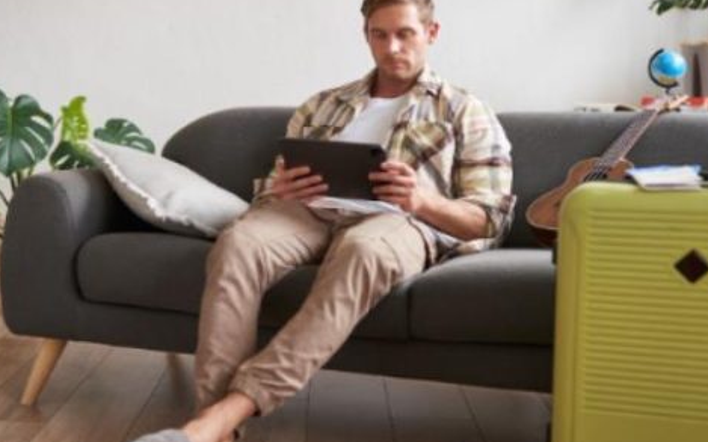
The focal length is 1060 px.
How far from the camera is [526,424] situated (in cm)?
254

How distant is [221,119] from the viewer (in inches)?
116

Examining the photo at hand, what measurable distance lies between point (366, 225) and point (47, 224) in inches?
30.0

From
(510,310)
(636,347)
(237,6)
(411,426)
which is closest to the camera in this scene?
(636,347)

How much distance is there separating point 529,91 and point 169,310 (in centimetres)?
251

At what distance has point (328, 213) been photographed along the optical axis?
2.39 metres

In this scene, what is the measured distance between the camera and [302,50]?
447cm

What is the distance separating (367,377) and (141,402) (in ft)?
2.13

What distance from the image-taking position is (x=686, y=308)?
68.8 inches

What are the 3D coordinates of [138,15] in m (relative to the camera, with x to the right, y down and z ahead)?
(-0.93, -0.88, 4.48)

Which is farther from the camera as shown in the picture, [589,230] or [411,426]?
[411,426]

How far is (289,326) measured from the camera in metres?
2.02

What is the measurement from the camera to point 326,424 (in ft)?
8.13

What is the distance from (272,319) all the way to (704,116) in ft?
3.95

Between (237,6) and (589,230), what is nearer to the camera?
(589,230)

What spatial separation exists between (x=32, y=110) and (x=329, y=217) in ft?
4.97

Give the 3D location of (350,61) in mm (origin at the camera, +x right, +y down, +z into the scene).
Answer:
(-13, -676, 4450)

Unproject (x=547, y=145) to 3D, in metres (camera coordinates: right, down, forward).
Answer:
(0.49, -0.19, 2.70)

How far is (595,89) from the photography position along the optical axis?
14.7ft

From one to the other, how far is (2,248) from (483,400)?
49.7 inches

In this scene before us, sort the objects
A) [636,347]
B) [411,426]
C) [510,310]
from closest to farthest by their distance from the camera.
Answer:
[636,347] < [510,310] < [411,426]

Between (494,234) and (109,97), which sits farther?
(109,97)

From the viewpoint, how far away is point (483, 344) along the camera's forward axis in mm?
2174
